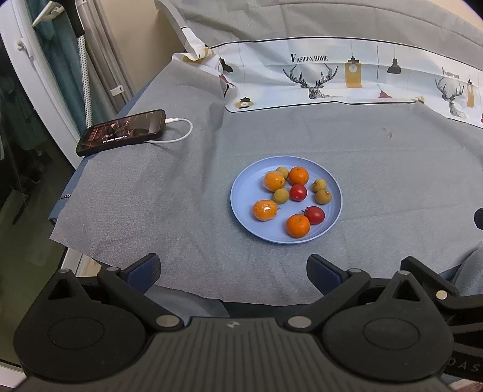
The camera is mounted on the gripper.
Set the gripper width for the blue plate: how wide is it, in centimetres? 19.7 cm or so.
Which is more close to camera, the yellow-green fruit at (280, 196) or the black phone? Going with the black phone.
